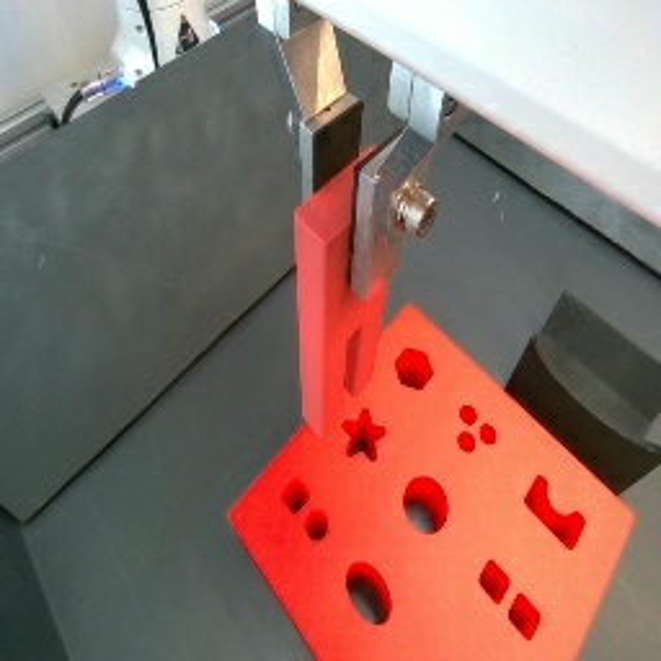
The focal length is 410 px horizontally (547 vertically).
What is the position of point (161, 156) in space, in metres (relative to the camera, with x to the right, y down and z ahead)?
(-0.160, -0.131, 0.398)

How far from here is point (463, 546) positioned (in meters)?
0.308

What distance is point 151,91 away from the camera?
1.271ft

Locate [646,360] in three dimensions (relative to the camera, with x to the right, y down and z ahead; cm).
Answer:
(31.8, 2.0, 39.3)

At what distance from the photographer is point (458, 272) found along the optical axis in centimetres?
49.1

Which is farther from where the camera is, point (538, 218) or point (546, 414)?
point (538, 218)

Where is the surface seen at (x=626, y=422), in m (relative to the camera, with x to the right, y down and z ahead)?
(0.302, 0.066, 0.398)

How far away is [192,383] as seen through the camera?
0.434 metres

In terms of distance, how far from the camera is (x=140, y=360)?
0.403 m

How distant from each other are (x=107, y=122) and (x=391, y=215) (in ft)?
1.165

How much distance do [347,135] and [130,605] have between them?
34.8 cm

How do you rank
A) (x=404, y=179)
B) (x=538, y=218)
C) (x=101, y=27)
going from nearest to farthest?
(x=404, y=179) → (x=538, y=218) → (x=101, y=27)

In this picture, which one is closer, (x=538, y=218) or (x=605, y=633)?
(x=605, y=633)

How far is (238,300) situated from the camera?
1.517 feet

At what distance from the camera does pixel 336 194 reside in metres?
0.133

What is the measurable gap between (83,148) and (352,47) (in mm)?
330

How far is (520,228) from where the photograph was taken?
0.522 m

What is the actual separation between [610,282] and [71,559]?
2.017 feet

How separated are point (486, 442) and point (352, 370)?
207mm

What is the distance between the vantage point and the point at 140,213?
1.282 feet

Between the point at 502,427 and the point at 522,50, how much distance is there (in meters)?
0.325

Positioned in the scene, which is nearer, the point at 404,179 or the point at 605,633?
the point at 404,179

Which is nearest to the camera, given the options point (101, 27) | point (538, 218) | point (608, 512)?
point (608, 512)
